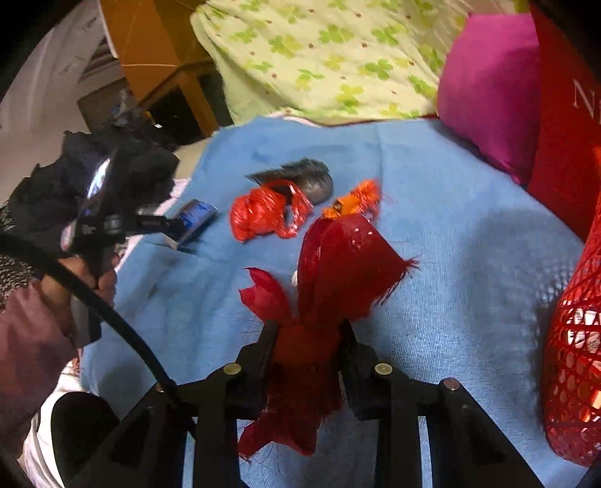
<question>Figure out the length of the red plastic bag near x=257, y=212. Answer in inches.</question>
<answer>About 4.0 inches.</answer>
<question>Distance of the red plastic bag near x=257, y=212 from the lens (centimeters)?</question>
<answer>That's 25.9 centimeters.</answer>
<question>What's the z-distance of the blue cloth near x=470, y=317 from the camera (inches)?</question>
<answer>The depth is 5.4 inches.</answer>
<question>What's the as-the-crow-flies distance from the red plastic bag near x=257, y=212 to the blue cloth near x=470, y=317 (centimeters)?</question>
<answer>My estimate is 23.9 centimeters.</answer>
